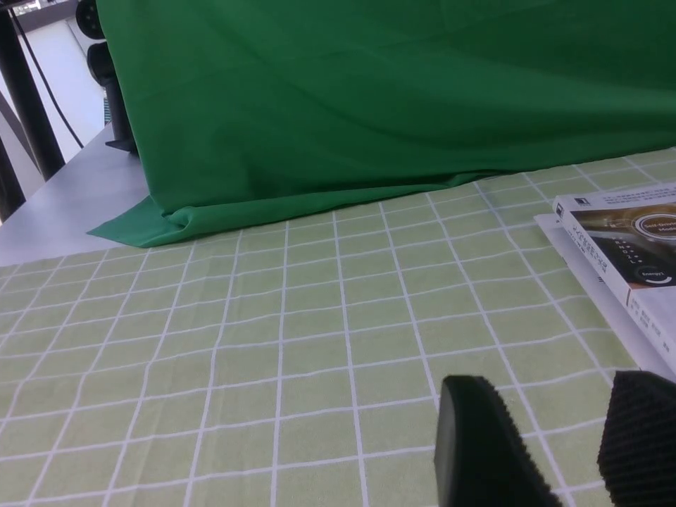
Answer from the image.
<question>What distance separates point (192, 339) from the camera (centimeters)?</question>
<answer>45.7 cm</answer>
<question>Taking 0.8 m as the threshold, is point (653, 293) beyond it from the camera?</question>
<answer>Nope</answer>
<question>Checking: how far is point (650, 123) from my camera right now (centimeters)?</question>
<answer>60.8 cm</answer>
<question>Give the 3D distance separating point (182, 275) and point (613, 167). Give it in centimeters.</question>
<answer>39.8 cm</answer>
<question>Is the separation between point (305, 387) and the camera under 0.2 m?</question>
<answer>Nope</answer>
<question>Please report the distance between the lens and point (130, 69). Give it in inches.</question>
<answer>22.6 in</answer>
